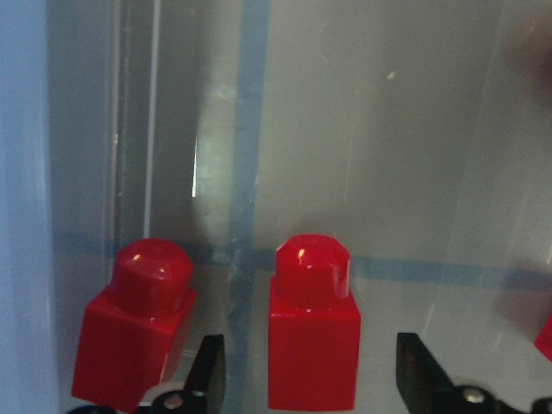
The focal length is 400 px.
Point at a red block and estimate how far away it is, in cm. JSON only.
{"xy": [315, 315], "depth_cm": 13.2}
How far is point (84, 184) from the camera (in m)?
0.14
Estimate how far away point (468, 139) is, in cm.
15.4
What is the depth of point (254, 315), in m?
0.17
